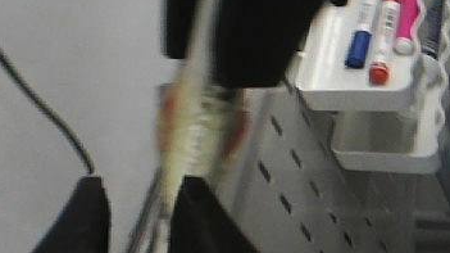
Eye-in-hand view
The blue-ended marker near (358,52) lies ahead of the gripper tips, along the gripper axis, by 15 in.
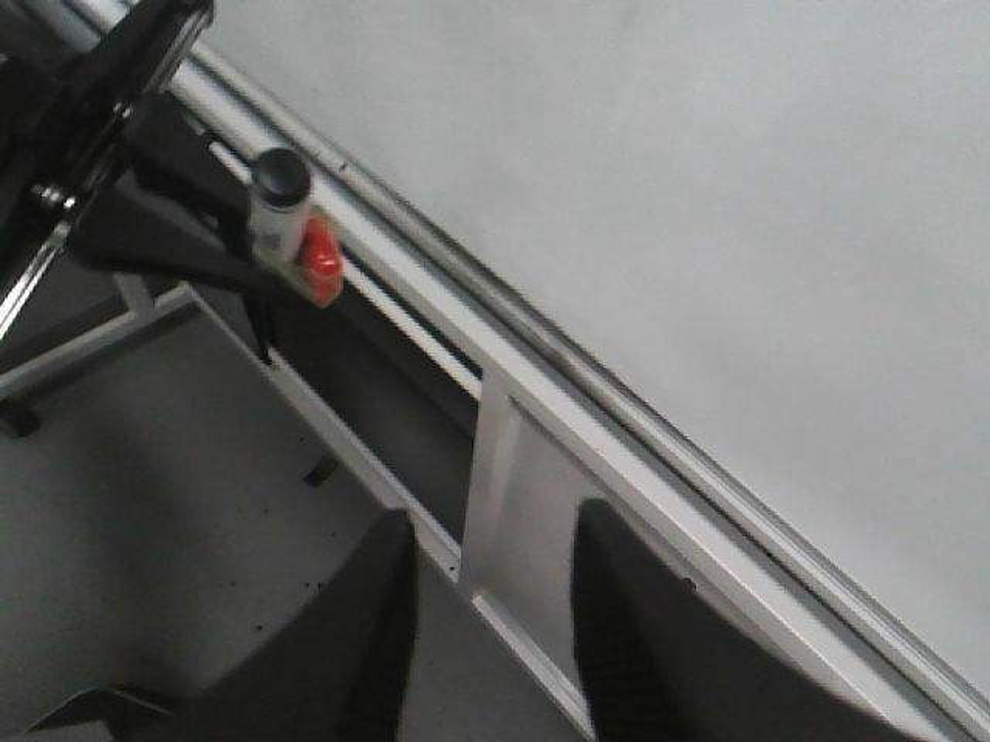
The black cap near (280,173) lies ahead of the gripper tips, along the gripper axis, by 5 in.
